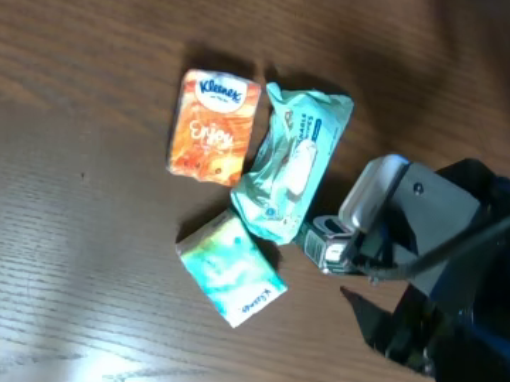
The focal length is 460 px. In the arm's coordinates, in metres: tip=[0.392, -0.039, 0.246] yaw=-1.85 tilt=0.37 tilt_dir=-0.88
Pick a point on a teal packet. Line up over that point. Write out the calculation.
Teal packet: at (275, 190)
Spot straight below the gripper: (132, 176)
Error right in the picture ≈ 0.098 m
Error up in the picture ≈ -0.006 m
Picture right, in the arm's axes = (cos(yaw), sin(yaw)) = (cos(-1.85), sin(-1.85)) = (-0.276, -0.961)
Picture up, in the arm's axes = (-sin(yaw), cos(yaw)) = (0.961, -0.276)
Move = error right × picture right + error up × picture up = 0.098 × (-0.276, -0.961) + (-0.006) × (0.961, -0.276) = (-0.033, -0.093) m
Target = tip + move = (0.392, -0.039) + (-0.033, -0.093) = (0.359, -0.132) m
Distance to move = √((-0.033)² + (-0.093)²) = 0.099 m
Lined up already (within 0.02 m)? 0.099 ≥ 0.02, so no
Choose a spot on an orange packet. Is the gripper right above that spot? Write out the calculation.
Orange packet: at (218, 96)
Spot straight below the gripper: (132, 176)
Error right in the picture ≈ 0.056 m
Error up in the picture ≈ 0.058 m
Picture right, in the arm's axes = (cos(yaw), sin(yaw)) = (cos(-1.85), sin(-1.85)) = (-0.276, -0.961)
Picture up, in the arm's axes = (-sin(yaw), cos(yaw)) = (0.961, -0.276)
Move = error right × picture right + error up × picture up = 0.056 × (-0.276, -0.961) + 0.058 × (0.961, -0.276) = (0.040, -0.070) m
Target = tip + move = (0.392, -0.039) + (0.040, -0.070) = (0.432, -0.109) m
Distance to move = √(0.040² + (-0.070)²) = 0.081 m
Lined up (within 0.02 m)? 0.081 ≥ 0.02, so no
